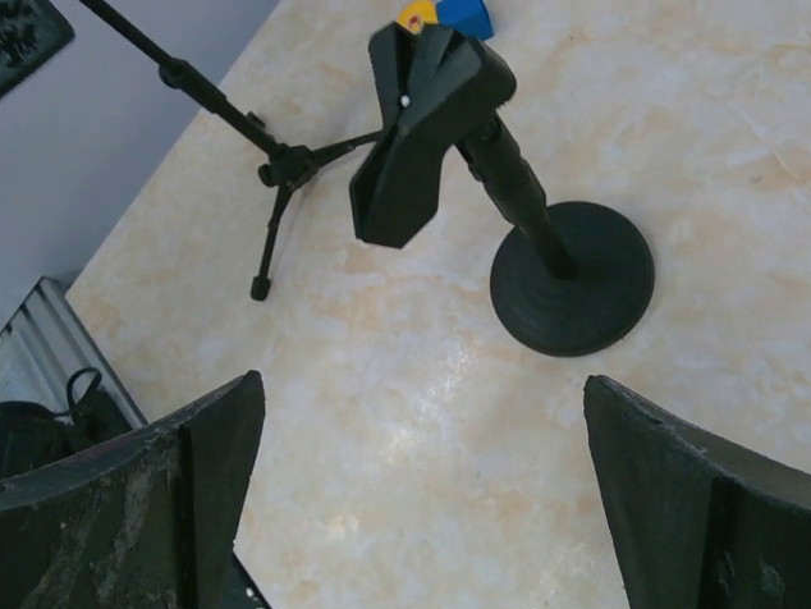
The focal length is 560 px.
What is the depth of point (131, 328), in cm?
56.7
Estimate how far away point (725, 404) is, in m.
0.320
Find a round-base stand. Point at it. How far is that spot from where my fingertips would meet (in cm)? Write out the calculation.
Where the fingertips would meet: at (423, 387), depth ~ 14.9 cm
Round-base stand: at (567, 316), depth ~ 36.0 cm
Forward = object depth - fingertip depth = 36.0 - 14.9 = 21.1 cm
Right of the fingertips ~ 8.8 cm
Down from the fingertips ~ -1.7 cm
Distance = sqrt(forward**2 + right**2 + down**2) = sqrt(21.1**2 + 8.8**2 + (-1.7)**2) = 22.9 cm
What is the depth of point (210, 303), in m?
0.527
